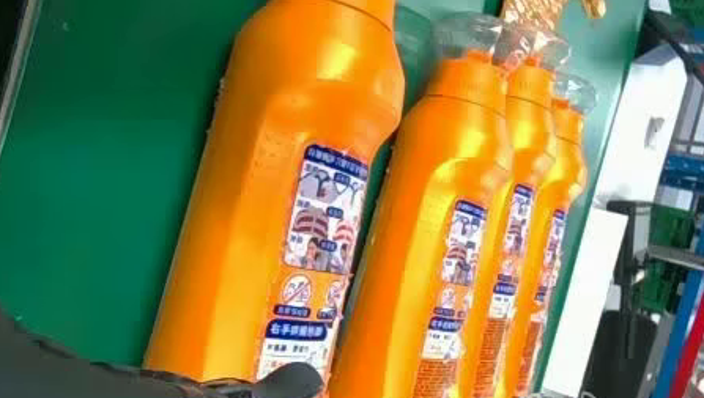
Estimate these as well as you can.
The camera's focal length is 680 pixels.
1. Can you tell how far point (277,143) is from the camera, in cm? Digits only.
26.8
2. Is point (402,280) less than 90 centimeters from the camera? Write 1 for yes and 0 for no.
1
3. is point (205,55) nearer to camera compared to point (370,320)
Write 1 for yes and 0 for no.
1
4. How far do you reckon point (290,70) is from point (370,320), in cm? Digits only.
18.1
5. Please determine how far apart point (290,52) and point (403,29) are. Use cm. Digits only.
16.2
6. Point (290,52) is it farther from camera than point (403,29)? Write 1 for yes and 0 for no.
0
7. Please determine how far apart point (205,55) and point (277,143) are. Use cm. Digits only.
4.9
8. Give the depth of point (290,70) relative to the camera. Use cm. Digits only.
26.5
